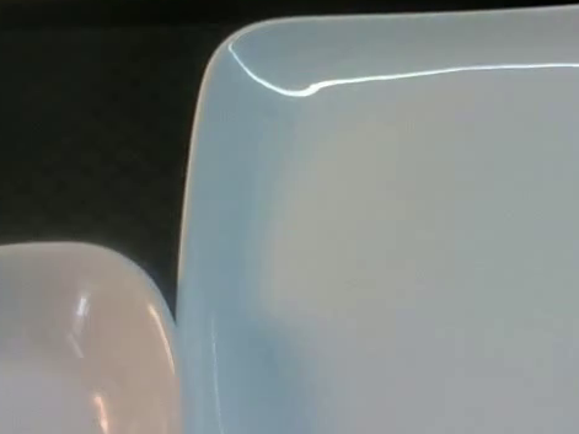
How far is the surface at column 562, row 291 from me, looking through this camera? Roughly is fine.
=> 38 centimetres
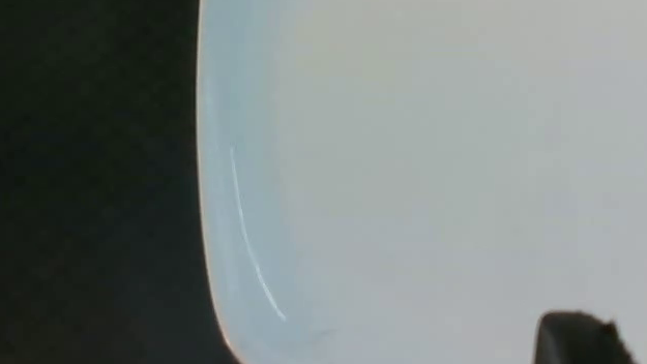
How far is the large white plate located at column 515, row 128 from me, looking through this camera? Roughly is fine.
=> 37 centimetres
